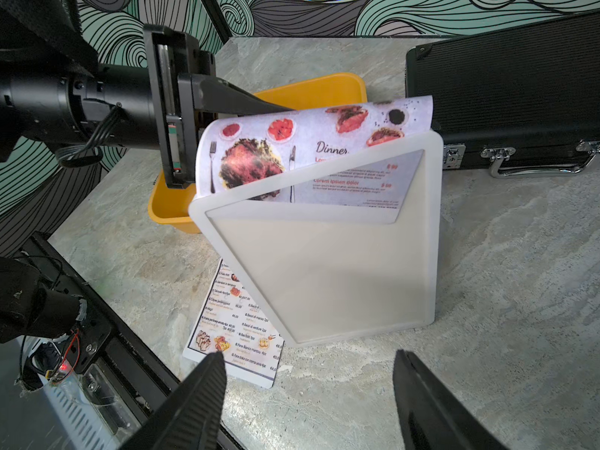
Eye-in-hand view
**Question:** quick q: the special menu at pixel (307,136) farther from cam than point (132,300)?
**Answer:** no

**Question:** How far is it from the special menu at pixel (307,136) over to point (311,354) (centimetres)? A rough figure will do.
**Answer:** 24 cm

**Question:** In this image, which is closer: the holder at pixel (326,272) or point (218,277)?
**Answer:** the holder at pixel (326,272)

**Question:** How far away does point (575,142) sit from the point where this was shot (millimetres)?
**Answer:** 286 mm

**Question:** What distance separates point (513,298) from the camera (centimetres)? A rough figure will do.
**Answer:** 27 cm

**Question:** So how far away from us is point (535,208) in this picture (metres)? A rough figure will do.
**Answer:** 0.31 m

